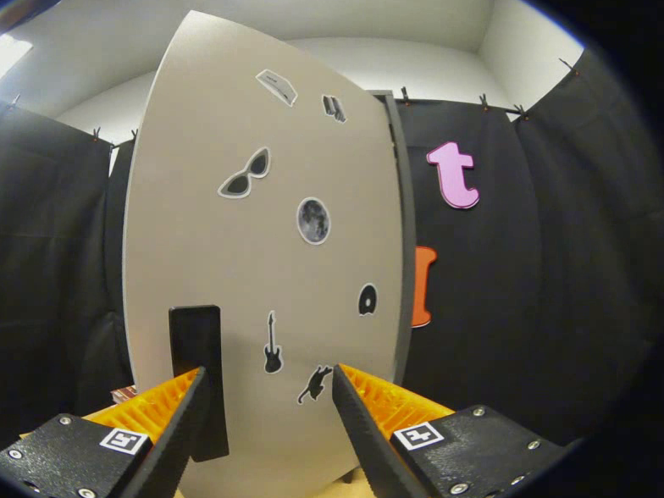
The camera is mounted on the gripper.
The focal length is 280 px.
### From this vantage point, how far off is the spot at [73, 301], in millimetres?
697 millimetres

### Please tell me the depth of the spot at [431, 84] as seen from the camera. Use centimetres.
122.0 centimetres

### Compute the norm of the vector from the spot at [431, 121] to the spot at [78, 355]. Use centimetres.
170.2 centimetres

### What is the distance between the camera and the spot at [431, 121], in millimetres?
882 millimetres

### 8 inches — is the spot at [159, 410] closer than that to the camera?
Yes

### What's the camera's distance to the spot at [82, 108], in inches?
57.9 inches

